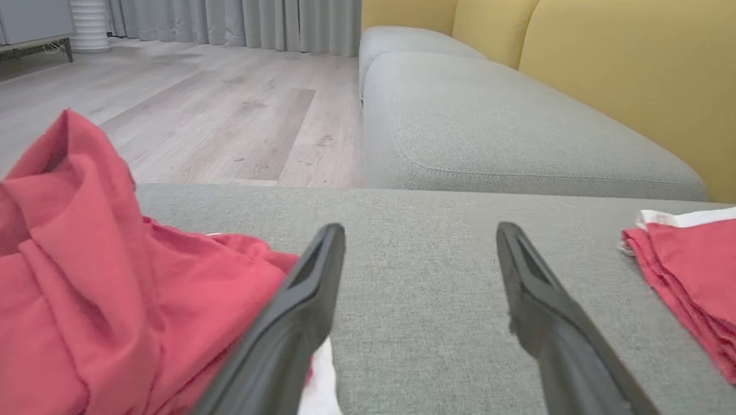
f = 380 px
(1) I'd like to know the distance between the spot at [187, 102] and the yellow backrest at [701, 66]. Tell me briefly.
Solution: From the spot at [187, 102] to the yellow backrest at [701, 66] it is 195.3 cm.
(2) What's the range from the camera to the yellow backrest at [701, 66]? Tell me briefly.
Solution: The depth of the yellow backrest at [701, 66] is 63.5 cm.
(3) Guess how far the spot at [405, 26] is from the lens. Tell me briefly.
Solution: The spot at [405, 26] sits 256.4 cm from the camera.
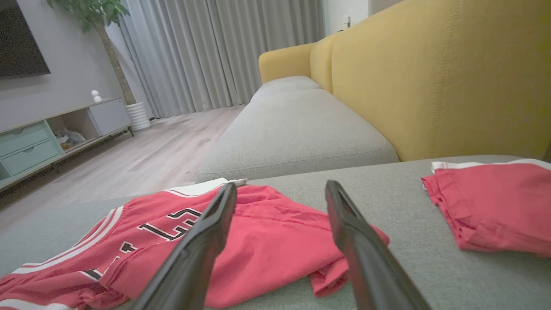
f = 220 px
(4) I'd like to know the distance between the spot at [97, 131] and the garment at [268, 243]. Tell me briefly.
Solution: From the spot at [97, 131] to the garment at [268, 243] it is 286.0 cm.
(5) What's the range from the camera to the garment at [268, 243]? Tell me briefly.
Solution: The depth of the garment at [268, 243] is 21.5 cm.
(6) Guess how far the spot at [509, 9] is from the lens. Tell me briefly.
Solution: The spot at [509, 9] sits 37.0 cm from the camera.
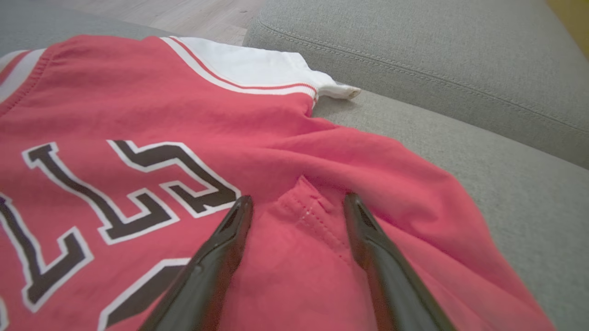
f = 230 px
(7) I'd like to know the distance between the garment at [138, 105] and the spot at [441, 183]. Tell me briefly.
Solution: From the garment at [138, 105] to the spot at [441, 183] it is 15.9 cm.
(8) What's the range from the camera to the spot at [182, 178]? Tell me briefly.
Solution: The depth of the spot at [182, 178] is 9.8 cm.
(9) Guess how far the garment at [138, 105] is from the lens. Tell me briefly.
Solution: The garment at [138, 105] sits 12.5 cm from the camera.
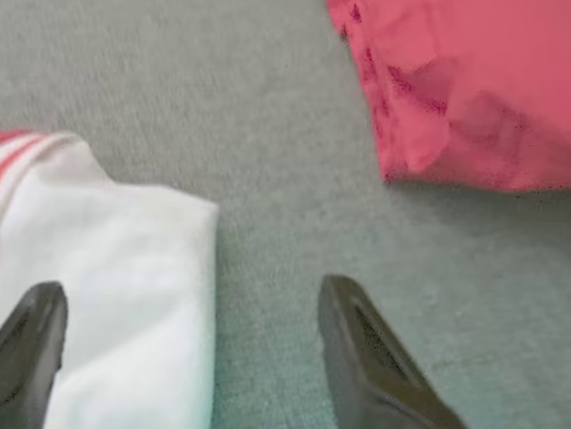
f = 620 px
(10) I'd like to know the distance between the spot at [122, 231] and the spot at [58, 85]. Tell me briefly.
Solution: From the spot at [122, 231] to the spot at [58, 85] it is 8.8 cm.
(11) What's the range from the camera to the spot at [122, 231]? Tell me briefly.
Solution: The depth of the spot at [122, 231] is 14.4 cm.
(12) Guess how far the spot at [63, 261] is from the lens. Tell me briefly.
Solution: The spot at [63, 261] sits 13.8 cm from the camera.
